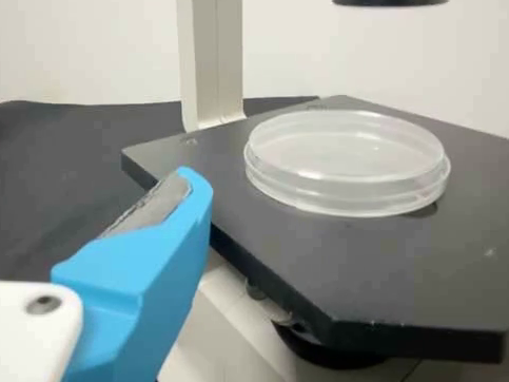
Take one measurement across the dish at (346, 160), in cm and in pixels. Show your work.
Physical size ≈ 9.1 cm
Opposite edges: (245, 164), (450, 164)
Size in the image = 450 - 245 = 205 px
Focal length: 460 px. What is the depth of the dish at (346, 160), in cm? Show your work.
Depth = focal length · physical size / size in the image = 460 · 9.1 / 205 = 20.4 cm
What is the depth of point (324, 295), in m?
0.142
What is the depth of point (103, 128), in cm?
89.6
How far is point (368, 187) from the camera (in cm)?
18.4
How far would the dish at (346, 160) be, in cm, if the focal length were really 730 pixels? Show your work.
Depth = focal length · physical size / size in the image = 730 · 9.1 / 205 = 32.4 cm
